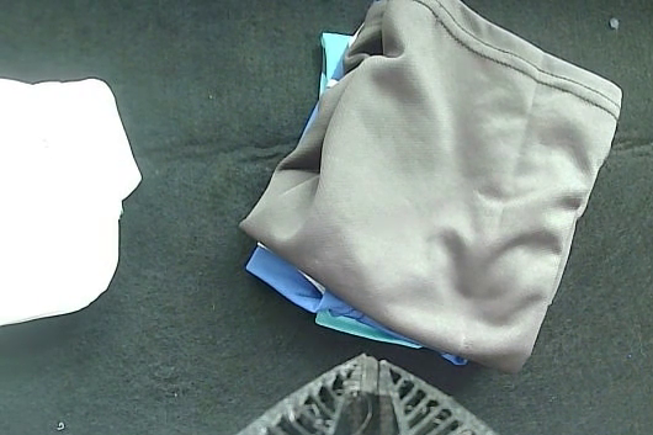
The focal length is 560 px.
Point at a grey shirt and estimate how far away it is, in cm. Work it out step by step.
Location: (444, 210)
Opposite edges: (371, 316), (520, 38)
Apparent span = sqrt((520 - 371)**2 + (316 - 38)**2) = 315 px
Physical span ~ 17.1 cm
Depth = focal length * physical span / apparent span = 560 * 17.1 / 315 = 30.4 cm
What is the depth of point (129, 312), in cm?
29.1
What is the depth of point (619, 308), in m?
0.39
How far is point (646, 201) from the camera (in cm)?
40.7
